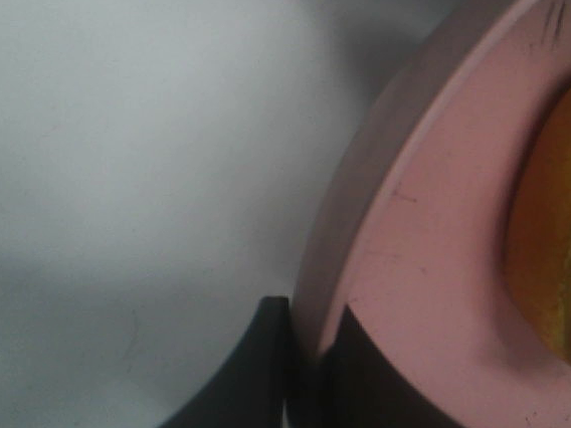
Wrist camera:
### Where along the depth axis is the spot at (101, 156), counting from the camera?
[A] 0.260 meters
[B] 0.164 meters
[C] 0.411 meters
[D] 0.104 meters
[B]

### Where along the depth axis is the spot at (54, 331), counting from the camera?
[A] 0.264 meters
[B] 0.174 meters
[B]

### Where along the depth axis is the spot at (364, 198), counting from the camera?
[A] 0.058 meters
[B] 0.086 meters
[B]

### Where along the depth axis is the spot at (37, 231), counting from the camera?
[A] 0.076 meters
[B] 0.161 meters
[B]

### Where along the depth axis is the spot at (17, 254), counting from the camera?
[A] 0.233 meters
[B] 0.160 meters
[B]

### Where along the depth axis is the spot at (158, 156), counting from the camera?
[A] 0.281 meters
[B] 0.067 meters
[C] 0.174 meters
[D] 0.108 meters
[C]

